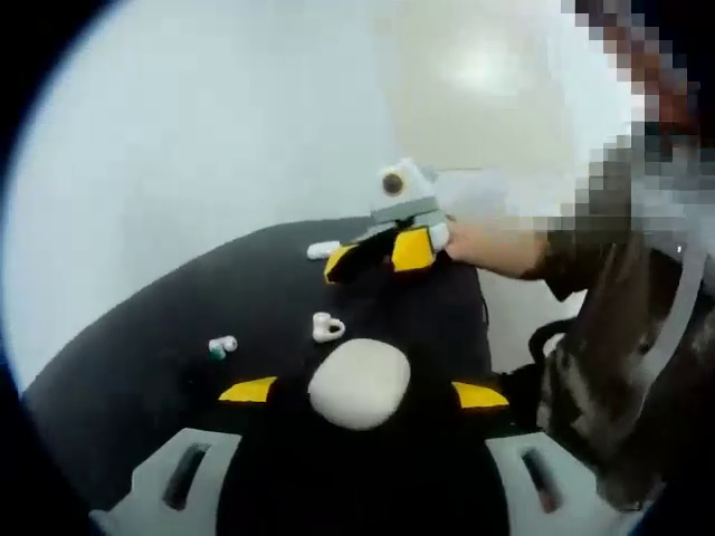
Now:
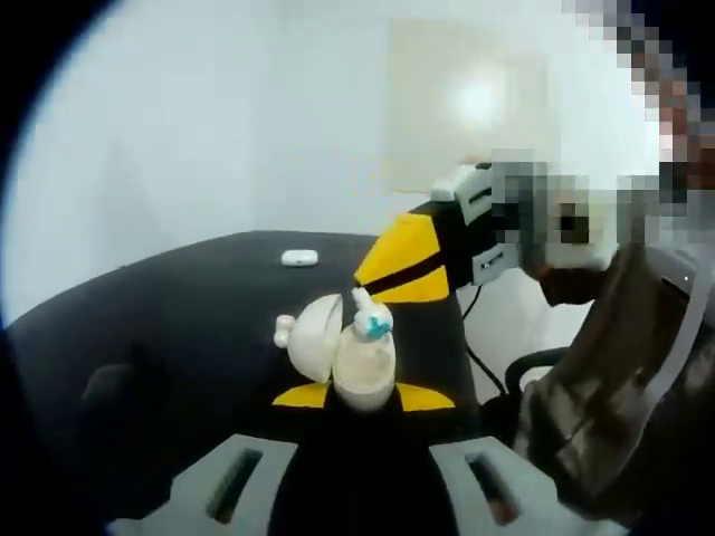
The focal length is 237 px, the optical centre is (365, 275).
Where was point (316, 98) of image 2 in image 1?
[317, 89]
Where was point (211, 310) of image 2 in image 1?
[251, 313]
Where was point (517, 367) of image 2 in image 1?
[540, 338]
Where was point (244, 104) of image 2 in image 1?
[246, 105]
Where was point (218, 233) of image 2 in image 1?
[241, 233]
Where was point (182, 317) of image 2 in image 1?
[225, 323]
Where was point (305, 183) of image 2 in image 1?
[320, 173]
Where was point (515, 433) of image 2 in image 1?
[538, 403]
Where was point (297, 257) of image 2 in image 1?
[322, 249]
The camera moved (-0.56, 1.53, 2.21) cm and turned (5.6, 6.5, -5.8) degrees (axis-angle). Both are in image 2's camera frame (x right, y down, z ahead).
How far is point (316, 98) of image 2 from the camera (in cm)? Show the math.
Match in image 1: (317, 89)
Lens distortion: too large to triangulate
Estimated depth ≈ 66.4 cm
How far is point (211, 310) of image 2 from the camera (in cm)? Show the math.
Match in image 1: (251, 313)
Lens distortion: too large to triangulate
Estimated depth ≈ 20.3 cm
